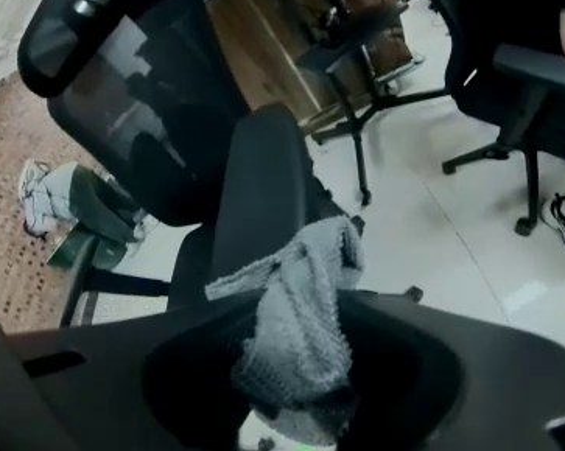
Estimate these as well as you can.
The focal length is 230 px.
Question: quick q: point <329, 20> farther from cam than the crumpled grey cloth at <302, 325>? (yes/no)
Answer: yes

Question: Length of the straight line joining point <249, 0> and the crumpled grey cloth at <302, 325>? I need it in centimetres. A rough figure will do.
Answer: 124 centimetres

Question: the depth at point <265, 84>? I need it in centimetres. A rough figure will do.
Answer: 111 centimetres

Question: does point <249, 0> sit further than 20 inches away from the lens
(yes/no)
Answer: yes

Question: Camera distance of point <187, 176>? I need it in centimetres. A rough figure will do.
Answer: 56 centimetres

